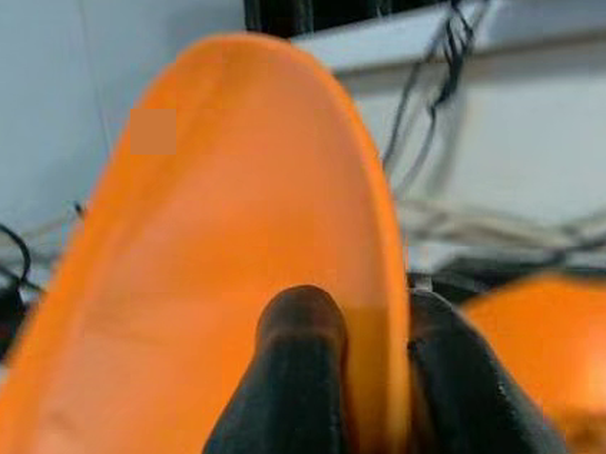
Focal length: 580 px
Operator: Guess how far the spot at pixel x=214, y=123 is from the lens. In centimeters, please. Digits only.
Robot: 18.0
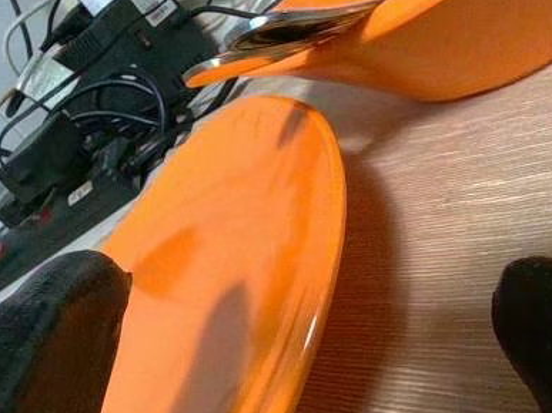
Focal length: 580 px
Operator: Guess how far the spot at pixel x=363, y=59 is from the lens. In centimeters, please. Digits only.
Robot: 14.9
